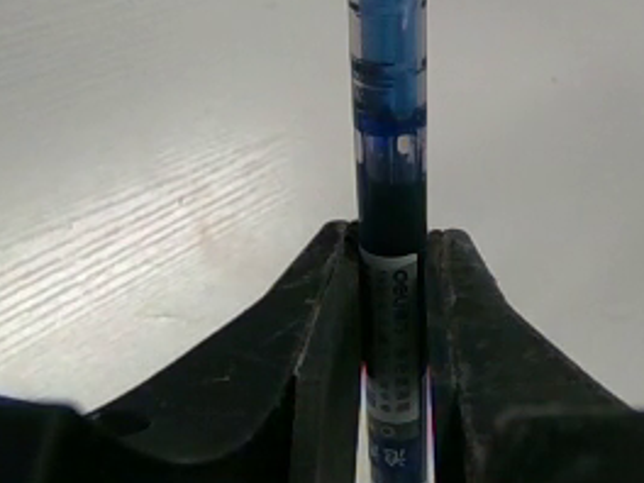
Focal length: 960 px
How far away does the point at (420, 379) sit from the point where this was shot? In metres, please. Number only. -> 0.141
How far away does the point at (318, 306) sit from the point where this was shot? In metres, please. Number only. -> 0.108
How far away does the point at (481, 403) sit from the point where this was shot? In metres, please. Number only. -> 0.080
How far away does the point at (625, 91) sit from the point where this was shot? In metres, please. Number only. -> 0.584
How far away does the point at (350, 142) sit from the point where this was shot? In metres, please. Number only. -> 0.497
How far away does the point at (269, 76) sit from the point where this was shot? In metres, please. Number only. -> 0.497
